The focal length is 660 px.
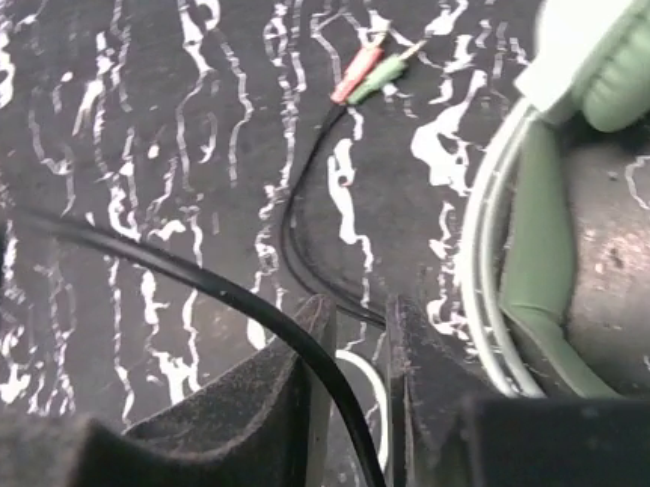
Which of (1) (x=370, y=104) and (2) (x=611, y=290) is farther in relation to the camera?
(1) (x=370, y=104)

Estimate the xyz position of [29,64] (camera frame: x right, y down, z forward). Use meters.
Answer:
(-0.191, -0.117, 0.443)

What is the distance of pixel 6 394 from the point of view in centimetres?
42.5

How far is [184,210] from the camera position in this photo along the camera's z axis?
1.220 feet

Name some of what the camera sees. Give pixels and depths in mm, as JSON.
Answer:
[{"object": "plug", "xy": [379, 71], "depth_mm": 320}]

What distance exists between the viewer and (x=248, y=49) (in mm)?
362

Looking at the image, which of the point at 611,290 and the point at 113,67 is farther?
the point at 113,67

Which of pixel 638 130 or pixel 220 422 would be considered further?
pixel 638 130

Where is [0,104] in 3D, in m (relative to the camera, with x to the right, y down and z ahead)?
(-0.213, -0.092, 0.452)

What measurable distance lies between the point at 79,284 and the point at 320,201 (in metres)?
0.17

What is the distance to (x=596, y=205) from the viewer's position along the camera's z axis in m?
0.27

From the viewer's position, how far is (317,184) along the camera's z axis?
1.095 ft

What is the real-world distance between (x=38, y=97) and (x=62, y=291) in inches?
5.05

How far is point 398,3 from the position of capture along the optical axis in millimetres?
321

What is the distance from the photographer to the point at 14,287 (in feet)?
1.41

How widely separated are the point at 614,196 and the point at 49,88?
35.0cm

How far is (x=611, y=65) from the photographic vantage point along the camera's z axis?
7.61 inches

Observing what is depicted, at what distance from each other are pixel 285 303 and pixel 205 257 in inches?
2.23
